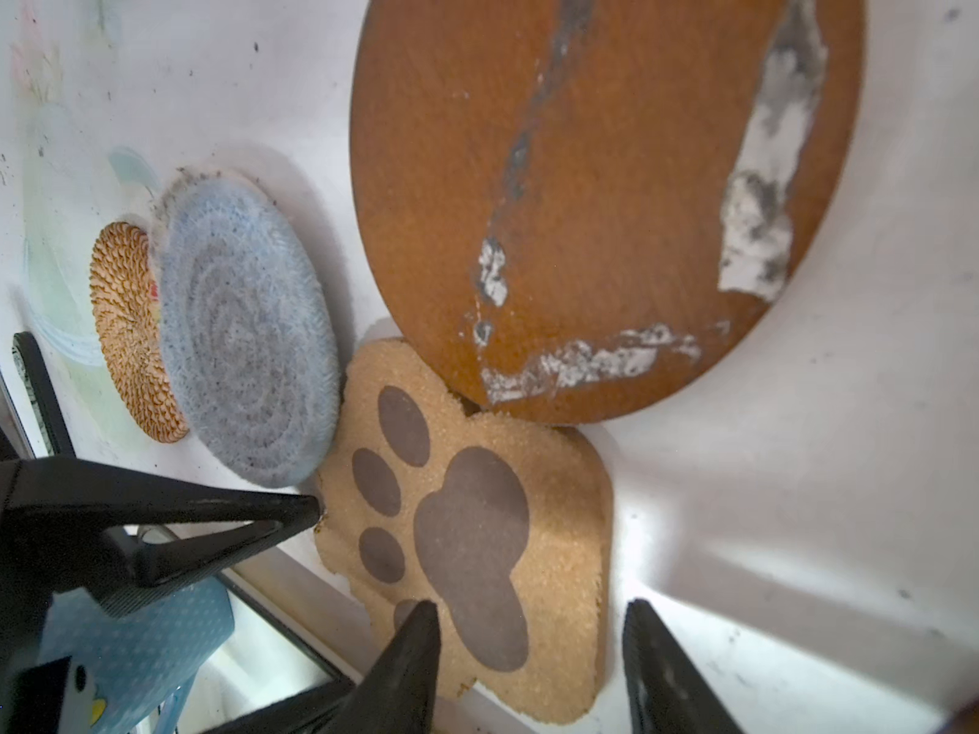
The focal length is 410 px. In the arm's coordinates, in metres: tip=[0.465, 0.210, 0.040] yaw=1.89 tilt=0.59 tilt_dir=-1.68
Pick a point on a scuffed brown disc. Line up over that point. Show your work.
Scuffed brown disc: at (124, 299)
Where the gripper would land: (560, 578)
Error right in the image ≈ -0.255 m
Error up in the image ≈ 0.065 m
Image right, in the arm's axes = (cos(yaw), sin(yaw)) = (cos(1.89), sin(1.89)) = (-0.314, 0.949)
Image up, in the arm's axes = (-sin(yaw), cos(yaw)) = (-0.949, -0.314)
Move = error right × image right + error up × image up = -0.255 × (-0.314, 0.949) + 0.065 × (-0.949, -0.314) = (0.018, -0.262) m
Target = tip + move = (0.465, 0.210) + (0.018, -0.262) = (0.483, -0.052) m
Distance to move = √(0.018² + (-0.262)²) = 0.263 m
Already lined up (within 0.02 m)? 0.263 ≥ 0.02, so no
